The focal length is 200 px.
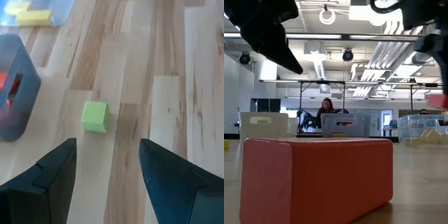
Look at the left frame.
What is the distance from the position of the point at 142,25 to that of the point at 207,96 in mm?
165

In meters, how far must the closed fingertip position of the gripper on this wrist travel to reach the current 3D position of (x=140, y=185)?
0.143

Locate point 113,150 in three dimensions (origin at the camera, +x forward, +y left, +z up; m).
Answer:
(0.256, -0.001, -0.048)

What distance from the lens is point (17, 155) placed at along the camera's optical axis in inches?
10.61

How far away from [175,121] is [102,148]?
0.099 metres

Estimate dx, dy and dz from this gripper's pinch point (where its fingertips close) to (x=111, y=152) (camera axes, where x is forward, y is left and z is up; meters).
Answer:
(0.145, 0.001, -0.031)

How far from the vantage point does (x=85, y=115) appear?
252 mm

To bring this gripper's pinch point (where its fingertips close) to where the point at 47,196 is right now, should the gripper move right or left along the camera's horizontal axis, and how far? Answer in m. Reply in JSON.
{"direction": "left", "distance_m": 0.017}

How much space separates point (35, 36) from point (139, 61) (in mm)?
208

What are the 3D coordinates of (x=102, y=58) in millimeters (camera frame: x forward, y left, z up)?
(327, 15, 86)

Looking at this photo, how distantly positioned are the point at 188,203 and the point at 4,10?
46.3cm

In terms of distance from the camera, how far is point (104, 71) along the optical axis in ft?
1.034

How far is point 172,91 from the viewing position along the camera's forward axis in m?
0.284

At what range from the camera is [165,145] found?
0.824 ft

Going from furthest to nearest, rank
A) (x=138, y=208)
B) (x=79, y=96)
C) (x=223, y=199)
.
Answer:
(x=79, y=96)
(x=138, y=208)
(x=223, y=199)

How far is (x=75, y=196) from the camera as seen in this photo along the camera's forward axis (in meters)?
0.235

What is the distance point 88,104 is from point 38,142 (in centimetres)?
9.1

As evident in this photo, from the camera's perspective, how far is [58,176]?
6.5 cm

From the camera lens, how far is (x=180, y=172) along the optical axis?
0.073 m

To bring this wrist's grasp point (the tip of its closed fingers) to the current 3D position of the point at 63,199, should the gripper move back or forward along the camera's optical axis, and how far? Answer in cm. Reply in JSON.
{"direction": "back", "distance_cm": 3.6}

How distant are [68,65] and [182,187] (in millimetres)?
297

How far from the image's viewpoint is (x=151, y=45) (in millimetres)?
326

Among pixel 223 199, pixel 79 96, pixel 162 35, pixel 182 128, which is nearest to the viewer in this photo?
pixel 223 199

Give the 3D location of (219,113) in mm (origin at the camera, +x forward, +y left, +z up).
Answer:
(261, -132, -2)

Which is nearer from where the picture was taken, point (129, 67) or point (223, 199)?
point (223, 199)

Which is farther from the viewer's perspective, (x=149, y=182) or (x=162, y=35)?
(x=162, y=35)

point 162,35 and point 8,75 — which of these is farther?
point 162,35
